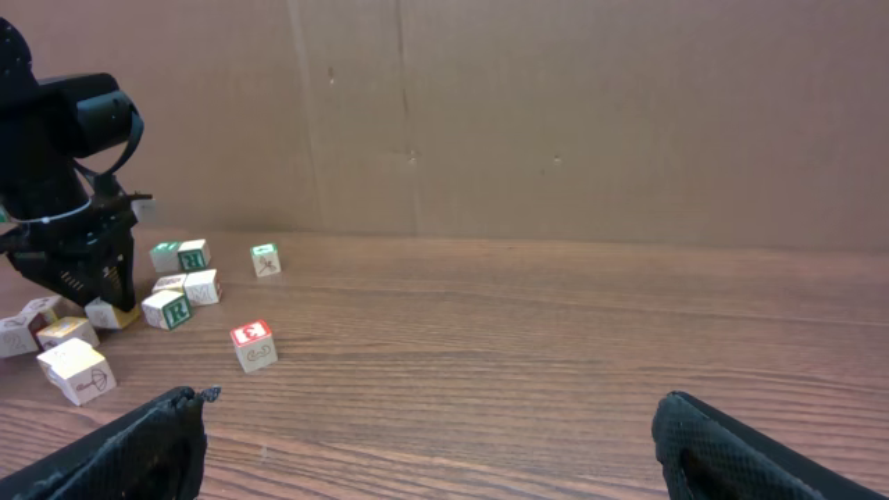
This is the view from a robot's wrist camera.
The gap from the gripper tips to the pale wooden cube at (252, 335) is around 34.7 cm.
